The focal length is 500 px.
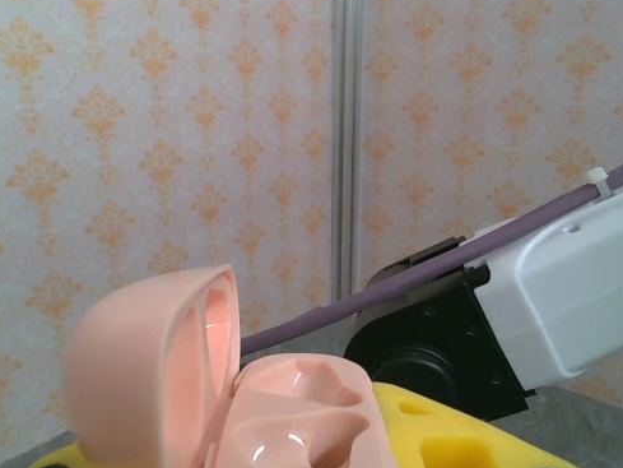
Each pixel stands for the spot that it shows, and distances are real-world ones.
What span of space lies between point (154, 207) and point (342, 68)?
1.275 ft

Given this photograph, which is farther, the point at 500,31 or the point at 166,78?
the point at 500,31

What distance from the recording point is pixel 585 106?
0.621m

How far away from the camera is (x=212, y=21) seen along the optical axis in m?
0.612

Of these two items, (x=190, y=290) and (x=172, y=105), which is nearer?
(x=190, y=290)

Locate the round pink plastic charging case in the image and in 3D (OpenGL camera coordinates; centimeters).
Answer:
(296, 454), at (-0.2, -2.8, -6.4)

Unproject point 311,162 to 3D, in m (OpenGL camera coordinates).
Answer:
(0.000, 0.115, -0.808)

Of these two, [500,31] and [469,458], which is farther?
[500,31]

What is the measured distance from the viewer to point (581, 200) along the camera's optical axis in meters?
0.192

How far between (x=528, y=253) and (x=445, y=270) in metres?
0.031

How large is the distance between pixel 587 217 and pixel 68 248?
492mm

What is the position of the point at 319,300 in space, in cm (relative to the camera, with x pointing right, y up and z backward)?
(1.3, -11.7, -89.0)

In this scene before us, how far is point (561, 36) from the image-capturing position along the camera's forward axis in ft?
2.039

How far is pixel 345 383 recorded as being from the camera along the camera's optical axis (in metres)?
0.076

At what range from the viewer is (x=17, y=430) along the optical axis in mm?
511

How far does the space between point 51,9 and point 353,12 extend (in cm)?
45.8

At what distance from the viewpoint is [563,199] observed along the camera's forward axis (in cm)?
19.5

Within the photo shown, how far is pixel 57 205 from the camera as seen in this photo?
50.6 centimetres
